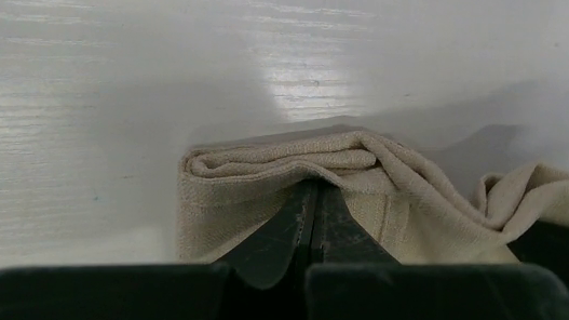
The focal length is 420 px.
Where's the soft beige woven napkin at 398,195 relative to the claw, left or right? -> right
